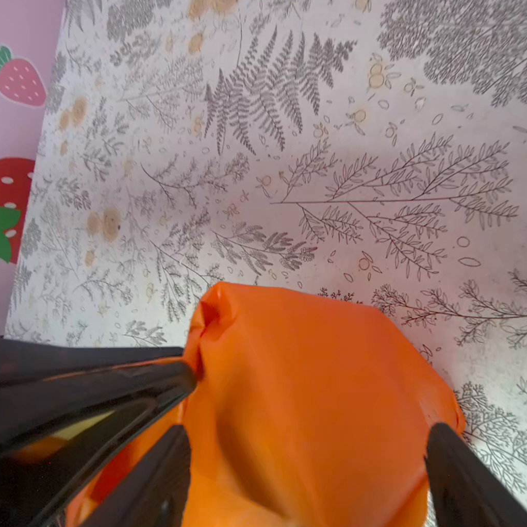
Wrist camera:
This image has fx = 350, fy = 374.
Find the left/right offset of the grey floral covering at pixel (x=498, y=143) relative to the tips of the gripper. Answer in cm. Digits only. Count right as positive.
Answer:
10.6
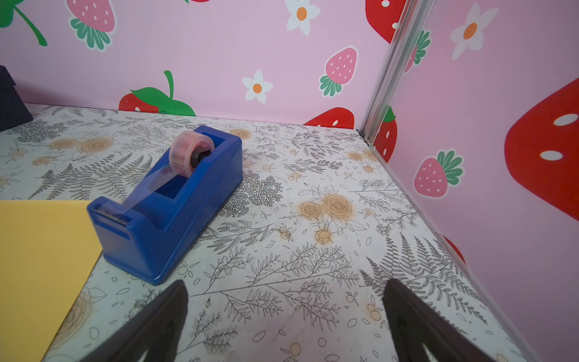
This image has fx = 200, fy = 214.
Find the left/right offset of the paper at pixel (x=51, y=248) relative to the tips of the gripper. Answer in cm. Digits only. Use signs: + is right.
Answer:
-22.2
